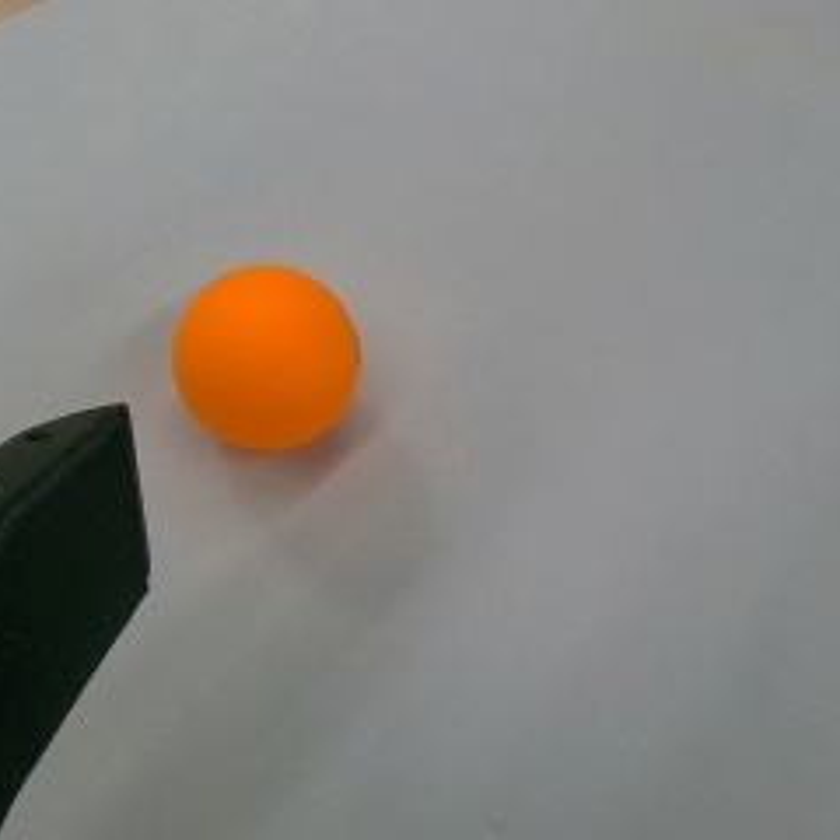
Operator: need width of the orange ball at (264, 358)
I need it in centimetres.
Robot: about 3.9 cm
